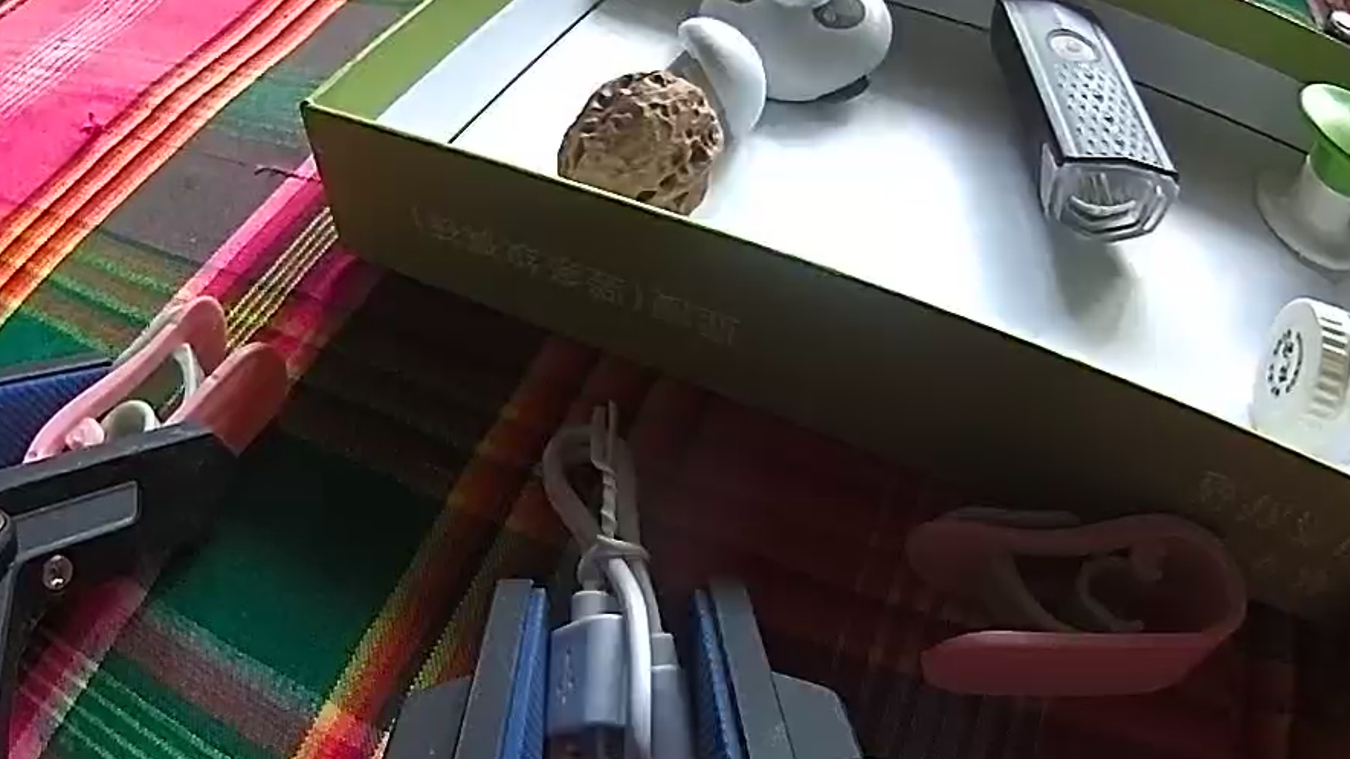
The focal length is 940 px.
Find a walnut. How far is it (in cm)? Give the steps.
Pixel: (645, 138)
Opposite edges: (580, 111), (716, 159)
Size in the image = √((716 − 580)² + (159 − 111)²) = 144 px
Actual size ≈ 2.5 cm
Distance = focal length × actual size / size in the image = 940 × 2.5 / 144 = 16.3 cm
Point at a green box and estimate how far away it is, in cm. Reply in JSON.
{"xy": [883, 290], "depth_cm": 11.7}
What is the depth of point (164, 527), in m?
0.127
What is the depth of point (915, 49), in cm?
21.5
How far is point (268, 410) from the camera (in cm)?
14.6
